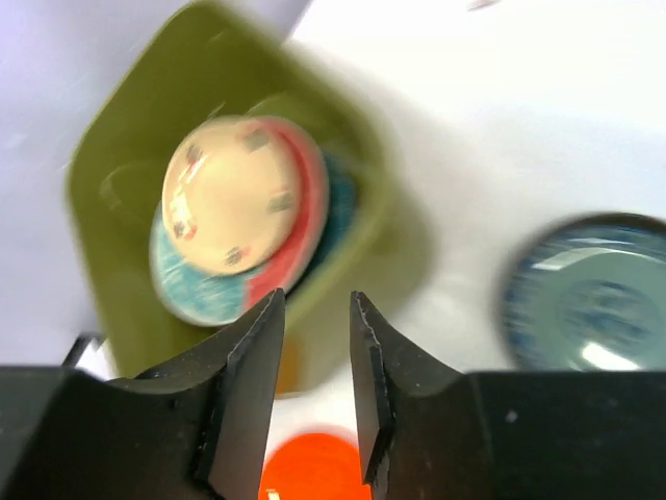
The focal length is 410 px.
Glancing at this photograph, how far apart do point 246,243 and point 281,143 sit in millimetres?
93

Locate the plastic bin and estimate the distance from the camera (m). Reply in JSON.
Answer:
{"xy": [114, 198], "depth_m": 0.482}

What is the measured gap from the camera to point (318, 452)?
0.38m

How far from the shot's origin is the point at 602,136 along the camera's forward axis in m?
0.33

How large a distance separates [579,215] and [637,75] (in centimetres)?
12.7

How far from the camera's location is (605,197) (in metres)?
0.32

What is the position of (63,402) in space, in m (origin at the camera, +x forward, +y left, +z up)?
(0.034, 0.023, -0.012)

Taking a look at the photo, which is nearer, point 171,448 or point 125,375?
point 171,448

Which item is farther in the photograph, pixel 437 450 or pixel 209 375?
pixel 209 375

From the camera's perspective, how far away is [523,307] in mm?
323

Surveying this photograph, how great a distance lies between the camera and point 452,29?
44.2 cm

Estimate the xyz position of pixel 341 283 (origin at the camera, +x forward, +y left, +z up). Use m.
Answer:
(0.239, -0.005, -0.016)

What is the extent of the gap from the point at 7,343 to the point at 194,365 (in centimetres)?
66.0

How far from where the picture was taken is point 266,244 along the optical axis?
35.3 centimetres

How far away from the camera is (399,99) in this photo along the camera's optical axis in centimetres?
45.4

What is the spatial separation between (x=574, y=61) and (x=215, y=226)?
356 mm

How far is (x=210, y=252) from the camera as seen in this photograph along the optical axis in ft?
1.23
